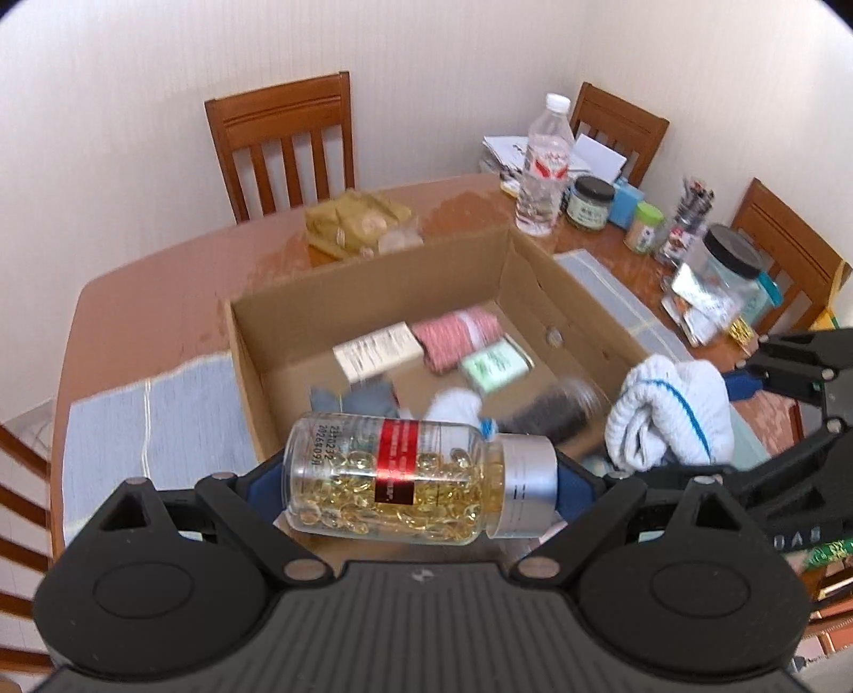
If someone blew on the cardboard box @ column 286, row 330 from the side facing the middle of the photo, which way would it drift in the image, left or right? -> Left
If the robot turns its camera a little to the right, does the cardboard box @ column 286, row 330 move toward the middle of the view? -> No
